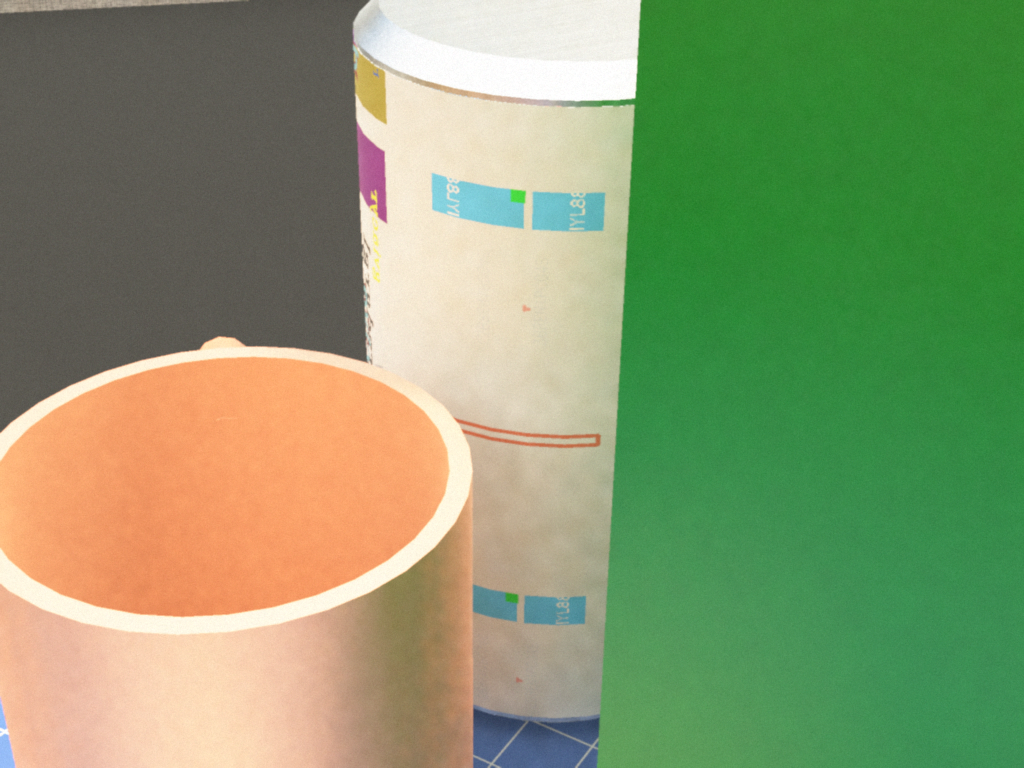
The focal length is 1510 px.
Taking depth into account, point (x=752, y=135) and the mug at pixel (x=234, y=533) are 5.6 in apart.
Taking depth into account, point (x=523, y=72) and point (x=891, y=760) are 4.1 in apart.
Taking depth into account, point (x=854, y=282) and point (x=504, y=217) are 3.7 in apart.
Taking depth into account, point (x=104, y=430) and point (x=259, y=303) are 84.3 in apart.
From the lens, point (x=891, y=760) is about 5.9 in away.
In camera coordinates, the mug at pixel (x=234, y=533) has a depth of 9.6 in.
Relative to the camera, point (x=752, y=135) sits at a depth of 4.9 in.
The estimated depth of point (x=854, y=282) from the camera is 5.0 in.
